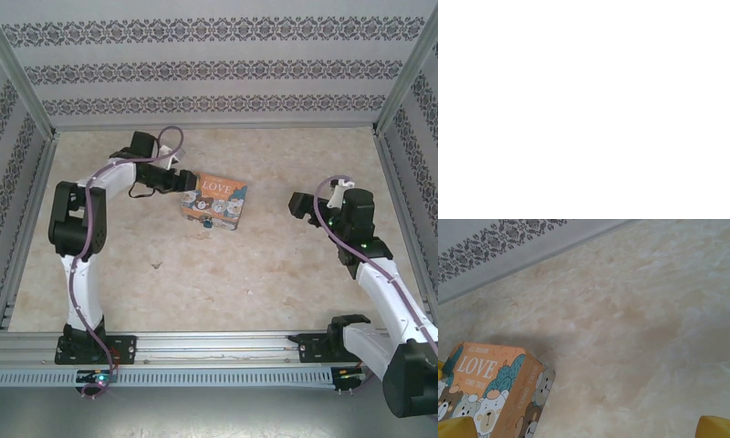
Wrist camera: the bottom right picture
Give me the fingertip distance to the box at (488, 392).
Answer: Around 226mm.
